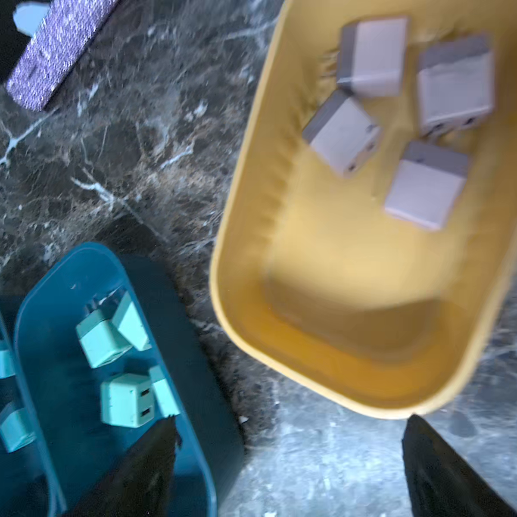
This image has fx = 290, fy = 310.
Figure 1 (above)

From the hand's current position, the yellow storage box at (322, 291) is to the right.
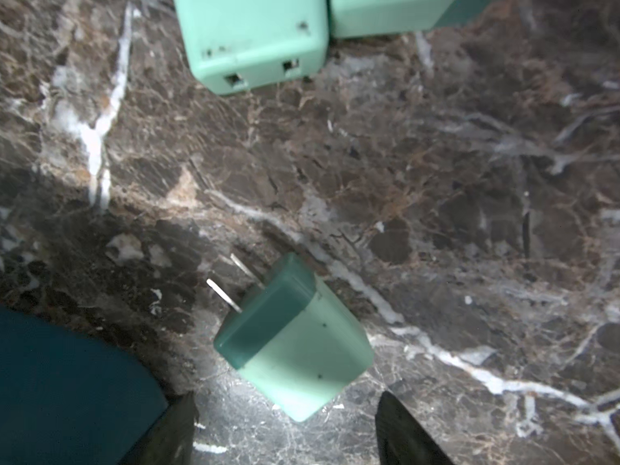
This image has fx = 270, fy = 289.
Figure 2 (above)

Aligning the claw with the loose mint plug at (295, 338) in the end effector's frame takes 0.004 m to the right and 0.020 m up.
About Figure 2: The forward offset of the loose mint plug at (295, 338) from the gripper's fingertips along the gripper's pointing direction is 0.009 m.
